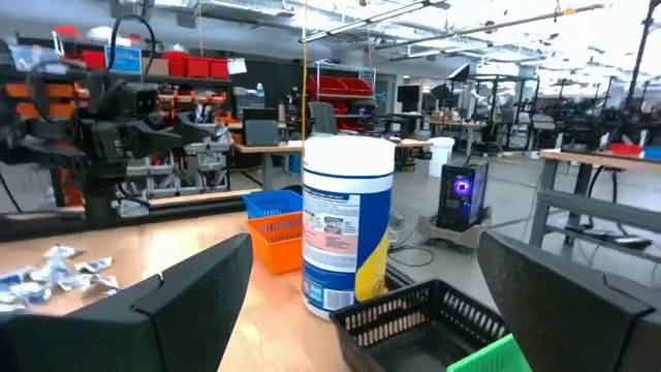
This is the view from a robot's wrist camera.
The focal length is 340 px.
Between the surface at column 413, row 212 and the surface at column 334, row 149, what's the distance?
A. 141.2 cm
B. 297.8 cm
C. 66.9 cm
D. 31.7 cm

B

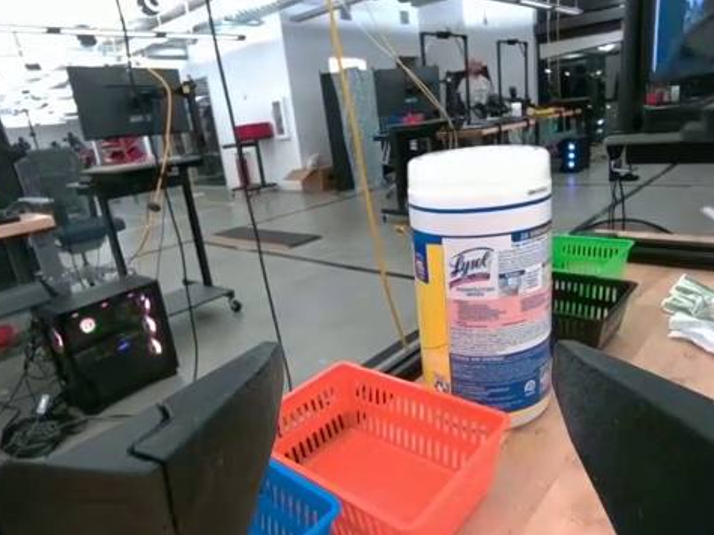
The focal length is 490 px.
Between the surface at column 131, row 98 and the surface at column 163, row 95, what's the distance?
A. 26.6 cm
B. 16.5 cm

B

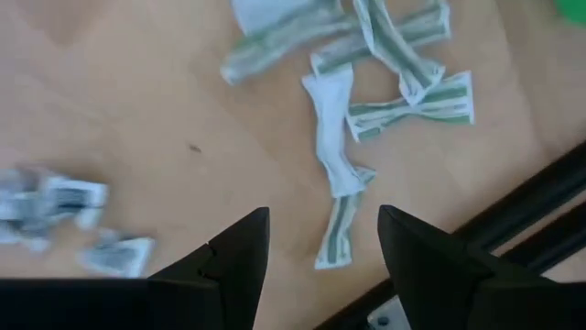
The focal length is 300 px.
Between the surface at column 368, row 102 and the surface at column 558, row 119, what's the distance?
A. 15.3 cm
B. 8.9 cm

A

